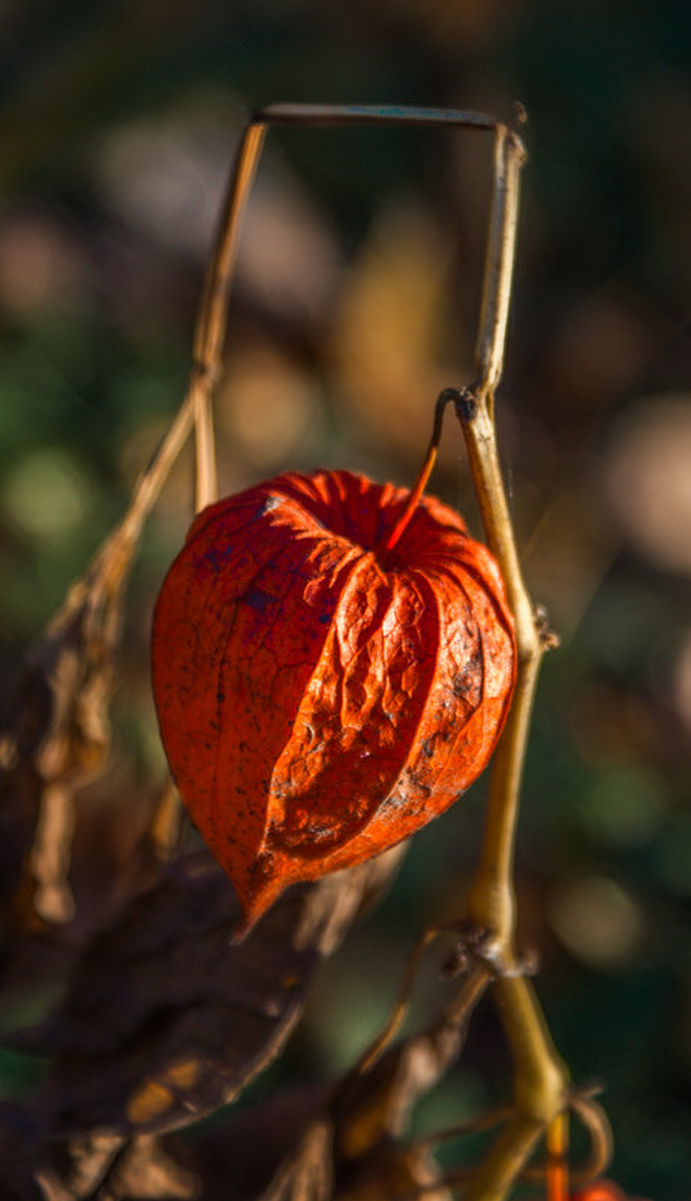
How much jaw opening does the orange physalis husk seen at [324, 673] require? 3.8 centimetres
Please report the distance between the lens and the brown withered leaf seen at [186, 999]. 23.0 centimetres
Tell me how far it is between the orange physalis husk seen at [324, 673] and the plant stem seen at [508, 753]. 2.8 centimetres
